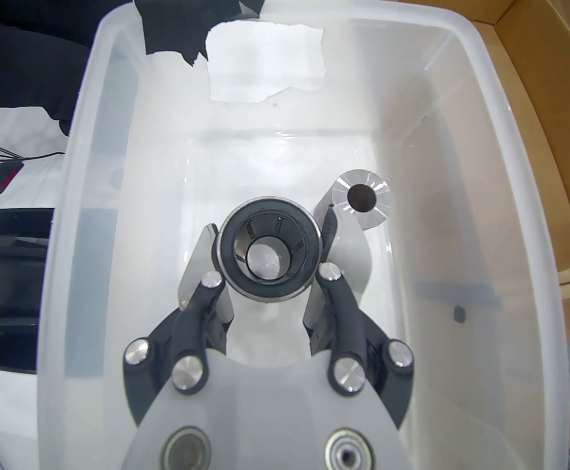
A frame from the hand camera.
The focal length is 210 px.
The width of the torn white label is 4.6 cm.
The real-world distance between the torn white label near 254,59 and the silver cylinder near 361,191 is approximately 10.3 cm.
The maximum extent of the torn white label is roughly 7.0 cm.
